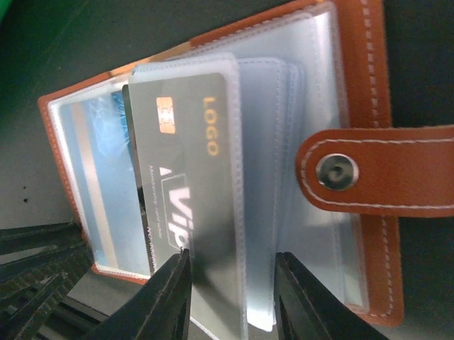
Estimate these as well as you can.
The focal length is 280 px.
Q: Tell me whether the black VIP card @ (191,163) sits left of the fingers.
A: yes
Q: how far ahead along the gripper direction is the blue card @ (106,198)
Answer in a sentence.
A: Depth-wise, along the approach, the blue card @ (106,198) lies in front of the fingers by 4.3 centimetres.
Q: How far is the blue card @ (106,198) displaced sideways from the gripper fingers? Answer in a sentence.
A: The off-center distance of the blue card @ (106,198) from the gripper centerline is 6.1 centimetres to the left.
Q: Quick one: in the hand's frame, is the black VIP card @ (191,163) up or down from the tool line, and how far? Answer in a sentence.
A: In the wrist camera image, the vertical offset of the black VIP card @ (191,163) from the gripper's pointing line is 3.7 centimetres up.
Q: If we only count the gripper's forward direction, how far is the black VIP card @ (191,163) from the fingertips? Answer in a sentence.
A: The approach depth from the fingertips to the black VIP card @ (191,163) is about 0.5 centimetres.
